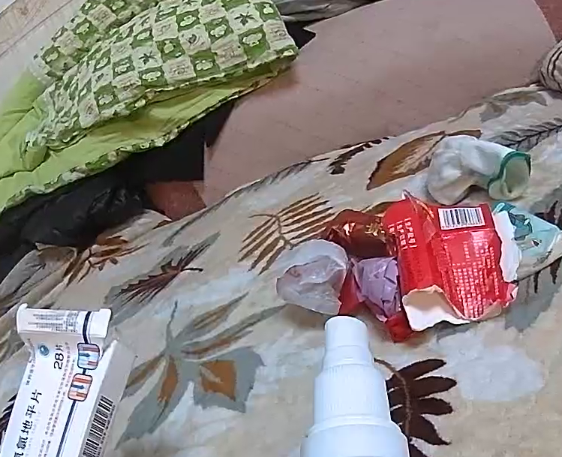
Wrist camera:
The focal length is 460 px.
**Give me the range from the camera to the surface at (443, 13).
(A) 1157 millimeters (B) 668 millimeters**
(B)

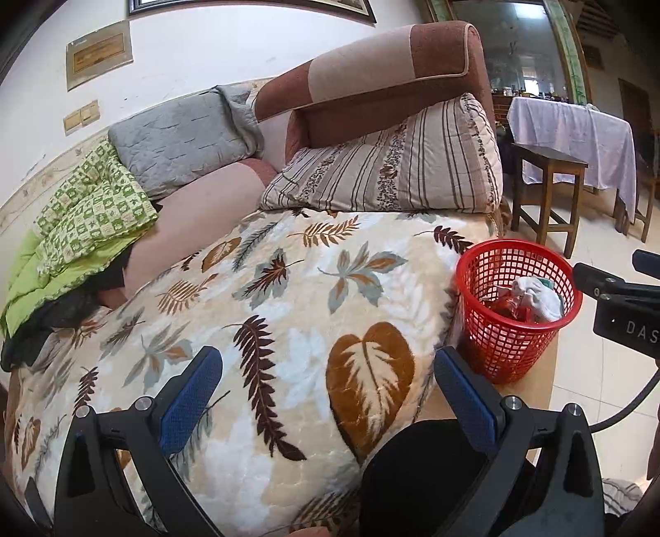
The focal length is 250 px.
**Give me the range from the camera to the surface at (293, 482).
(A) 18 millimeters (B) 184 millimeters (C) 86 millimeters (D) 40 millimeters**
(B)

